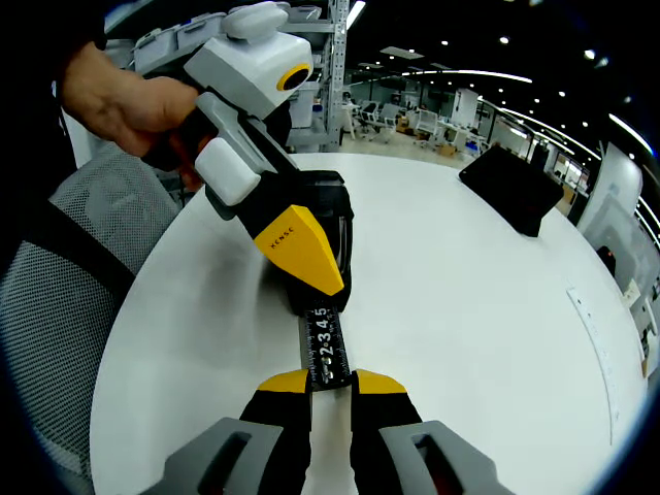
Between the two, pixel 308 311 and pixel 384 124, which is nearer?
pixel 308 311

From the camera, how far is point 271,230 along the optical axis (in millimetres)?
106

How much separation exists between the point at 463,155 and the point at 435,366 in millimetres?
4652

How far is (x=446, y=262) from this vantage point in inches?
8.35

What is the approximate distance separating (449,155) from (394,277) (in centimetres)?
424.6

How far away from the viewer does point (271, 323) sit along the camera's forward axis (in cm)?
15.4

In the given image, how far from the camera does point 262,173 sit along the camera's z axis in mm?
98

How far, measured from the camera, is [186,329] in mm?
139

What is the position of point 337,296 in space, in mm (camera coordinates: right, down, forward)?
(4, 24, 149)

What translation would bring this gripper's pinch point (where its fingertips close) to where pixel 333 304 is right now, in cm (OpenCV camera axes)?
(-0.3, -3.2, 2.3)

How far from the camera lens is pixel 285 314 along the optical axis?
0.528 ft

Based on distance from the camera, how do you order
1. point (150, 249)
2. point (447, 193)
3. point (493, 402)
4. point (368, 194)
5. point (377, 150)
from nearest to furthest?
point (493, 402)
point (150, 249)
point (368, 194)
point (447, 193)
point (377, 150)

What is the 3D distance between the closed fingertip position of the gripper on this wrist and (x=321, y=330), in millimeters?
23

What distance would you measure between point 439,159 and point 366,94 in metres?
2.82

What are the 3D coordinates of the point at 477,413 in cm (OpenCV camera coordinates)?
(10.5, 10.9, 10.3)

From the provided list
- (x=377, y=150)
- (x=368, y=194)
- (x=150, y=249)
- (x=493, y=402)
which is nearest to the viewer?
(x=493, y=402)

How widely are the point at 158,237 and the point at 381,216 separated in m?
0.31

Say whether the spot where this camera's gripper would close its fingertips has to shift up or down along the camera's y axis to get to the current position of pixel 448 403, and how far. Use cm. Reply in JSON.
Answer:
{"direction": "down", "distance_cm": 3.6}

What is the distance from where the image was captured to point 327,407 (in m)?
0.11

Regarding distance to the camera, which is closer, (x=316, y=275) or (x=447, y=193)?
(x=316, y=275)

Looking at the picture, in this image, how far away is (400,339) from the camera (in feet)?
0.49

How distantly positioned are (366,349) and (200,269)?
0.17m

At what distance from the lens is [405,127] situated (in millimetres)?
3755

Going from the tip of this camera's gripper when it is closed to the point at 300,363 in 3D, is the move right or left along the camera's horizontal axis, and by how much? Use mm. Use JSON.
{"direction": "left", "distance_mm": 25}

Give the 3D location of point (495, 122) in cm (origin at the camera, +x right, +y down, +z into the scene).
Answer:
(372.2, -319.6, 315.1)

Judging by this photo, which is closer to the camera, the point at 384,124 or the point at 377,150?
the point at 377,150

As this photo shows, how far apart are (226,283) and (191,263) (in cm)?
5.5
